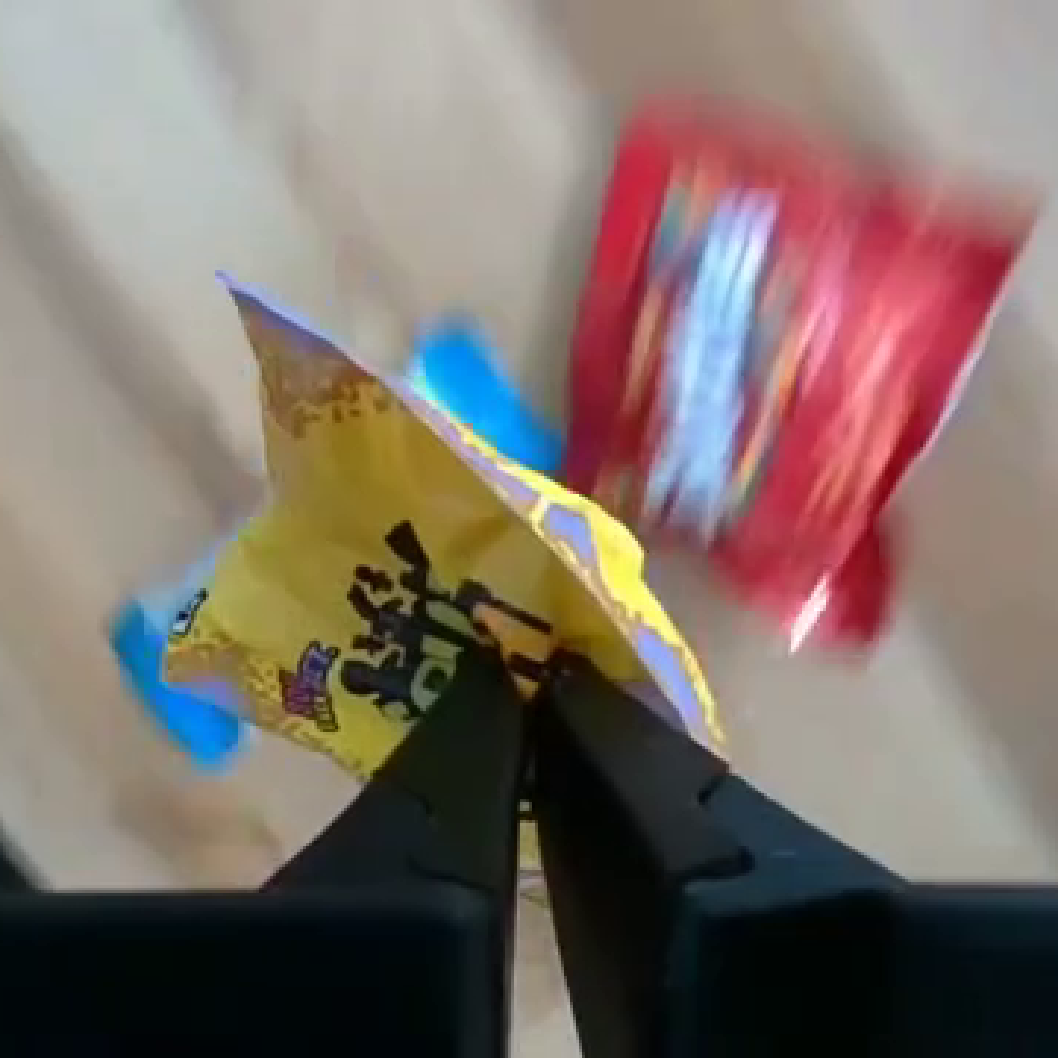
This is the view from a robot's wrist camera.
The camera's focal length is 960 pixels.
Q1. Sliding the red candy at (780,351) straight sideways in the image until it meets the yellow candy at (383,601), which direction would it travel: right or left?
A: left
B: right
A1. A

Q2. With y pointing up, when moving the mouse from the red candy at (780,351) to the yellow candy at (383,601), is the vertical offset negative or positive?
A: positive
B: negative
A2. B

Q3. Which image direction, left or right, takes a centred tool away from the red candy at (780,351)?
A: left
B: right
A3. A

Q4. In a depth visualization where nearer surfaces are drawn brighter, which would appear darker, the yellow candy at (383,601) or the red candy at (780,351)?
A: the red candy
B: the yellow candy
A4. A

